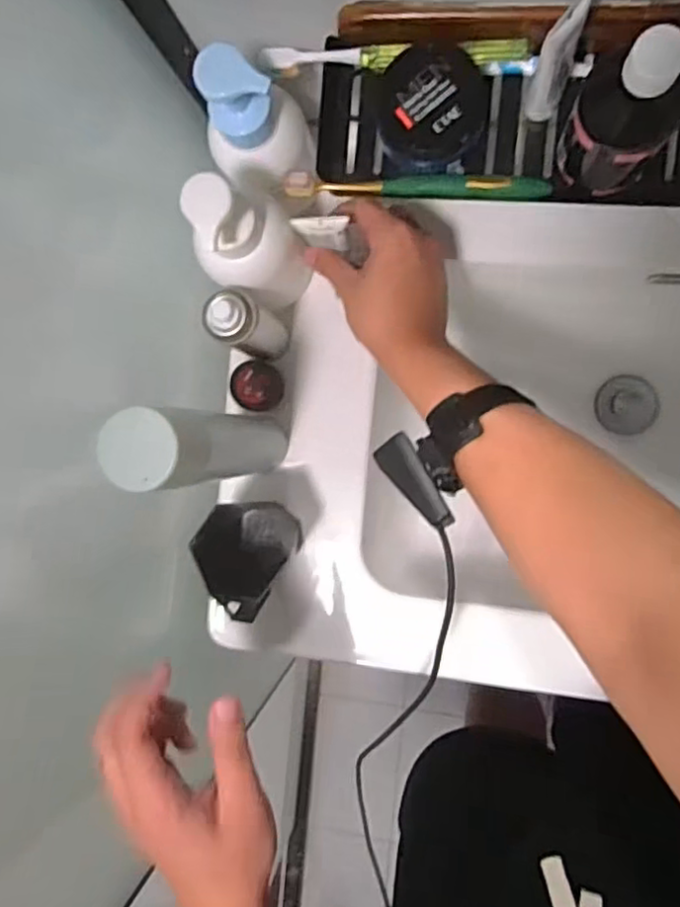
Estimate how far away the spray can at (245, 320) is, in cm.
54.7
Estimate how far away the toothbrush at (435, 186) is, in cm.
45.8
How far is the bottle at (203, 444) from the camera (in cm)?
48.8
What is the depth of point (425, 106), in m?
0.411
